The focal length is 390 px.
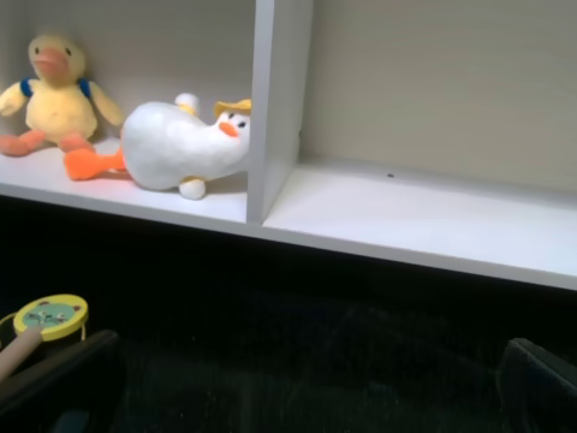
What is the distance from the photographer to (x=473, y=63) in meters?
0.390

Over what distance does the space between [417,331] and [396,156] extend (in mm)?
201

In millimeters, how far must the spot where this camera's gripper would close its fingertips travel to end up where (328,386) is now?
215

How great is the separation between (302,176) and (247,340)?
0.581ft

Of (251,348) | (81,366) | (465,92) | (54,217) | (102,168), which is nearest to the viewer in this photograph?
(81,366)

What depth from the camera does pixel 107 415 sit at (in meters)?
0.091

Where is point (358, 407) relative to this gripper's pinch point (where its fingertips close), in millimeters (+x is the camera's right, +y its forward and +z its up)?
(44, 177, -104)

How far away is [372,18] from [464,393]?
35.3 cm

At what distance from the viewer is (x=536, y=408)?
0.254ft

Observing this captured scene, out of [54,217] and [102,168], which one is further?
[54,217]

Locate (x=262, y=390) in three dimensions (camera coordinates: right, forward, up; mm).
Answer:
(-18, 286, -126)

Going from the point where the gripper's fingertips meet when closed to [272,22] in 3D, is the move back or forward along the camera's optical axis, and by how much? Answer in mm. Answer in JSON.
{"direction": "forward", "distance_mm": 153}

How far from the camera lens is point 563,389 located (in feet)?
0.234

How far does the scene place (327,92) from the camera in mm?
432

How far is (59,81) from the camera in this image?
0.416m

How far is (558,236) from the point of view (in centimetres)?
33.6

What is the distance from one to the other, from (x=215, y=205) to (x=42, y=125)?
221mm

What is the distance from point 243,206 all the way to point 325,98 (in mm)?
172

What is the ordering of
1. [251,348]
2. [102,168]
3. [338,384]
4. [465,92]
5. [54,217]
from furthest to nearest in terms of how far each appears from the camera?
1. [54,217]
2. [465,92]
3. [102,168]
4. [251,348]
5. [338,384]

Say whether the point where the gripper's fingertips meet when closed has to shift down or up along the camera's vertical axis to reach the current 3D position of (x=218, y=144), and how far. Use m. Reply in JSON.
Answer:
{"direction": "up", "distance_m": 0.091}

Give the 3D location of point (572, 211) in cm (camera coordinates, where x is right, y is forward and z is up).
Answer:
(29.2, 38.4, 0.6)

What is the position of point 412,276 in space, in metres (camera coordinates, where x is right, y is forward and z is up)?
(0.135, 0.418, -0.064)

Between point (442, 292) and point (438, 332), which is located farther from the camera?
point (442, 292)

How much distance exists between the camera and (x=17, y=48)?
17.22 inches

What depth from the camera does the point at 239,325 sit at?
34.5 centimetres

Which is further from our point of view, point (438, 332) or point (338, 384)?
point (438, 332)

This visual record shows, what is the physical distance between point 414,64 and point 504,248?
0.691 feet
